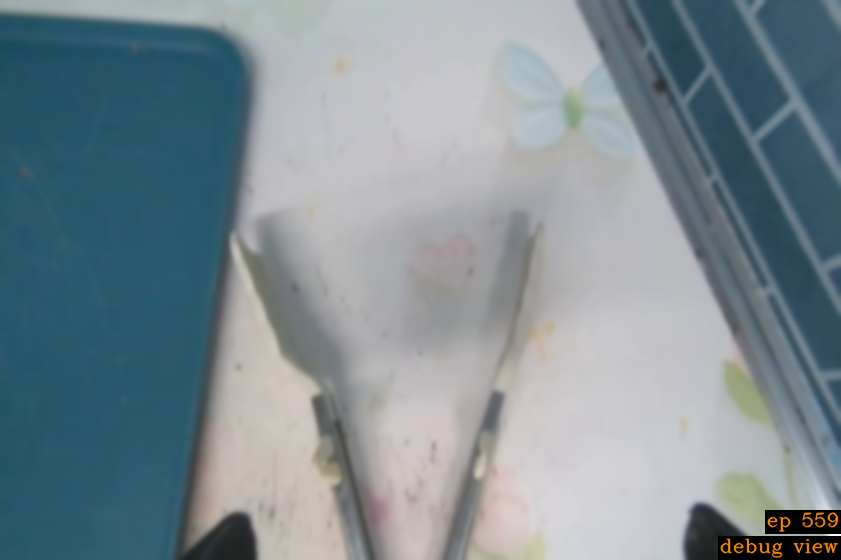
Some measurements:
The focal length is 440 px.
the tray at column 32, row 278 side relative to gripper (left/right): left
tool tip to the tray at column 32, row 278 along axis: 15 cm
